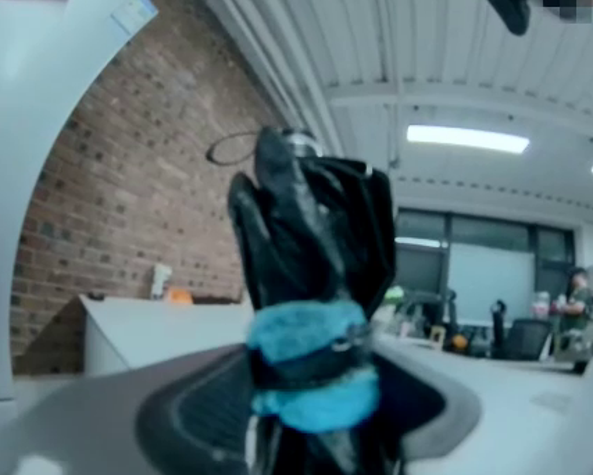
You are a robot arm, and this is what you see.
1. How far away does the point at (x=358, y=72) sit from the point where this was shot? Answer in m.
1.61 metres
2. In the actual world, the point at (x=210, y=81) is how far from the point at (x=171, y=211)? Answer in m.
0.86 metres
3. Could you estimate how far the point at (x=210, y=81) is from the camera? Answer in m.
1.11 metres
4. Please tell me whether the point at (x=171, y=211) or the point at (x=464, y=129) is farther from the camera.
the point at (x=464, y=129)
5. I want to know how far the point at (x=206, y=327) is from the camera. Answer in m.
0.85 metres
6. Give me the depth of the point at (x=485, y=106). Answer in m.
1.21 metres
